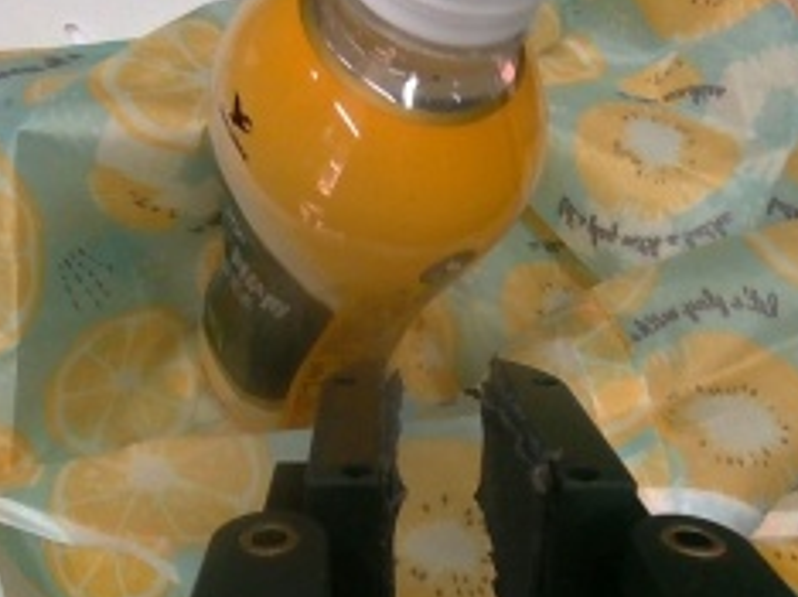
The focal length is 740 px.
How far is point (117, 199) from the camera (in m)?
0.173
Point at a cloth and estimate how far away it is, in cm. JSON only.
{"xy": [738, 240], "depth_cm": 18.9}
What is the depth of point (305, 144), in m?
0.116
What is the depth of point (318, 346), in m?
0.164
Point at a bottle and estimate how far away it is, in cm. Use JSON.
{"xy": [376, 172], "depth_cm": 11.6}
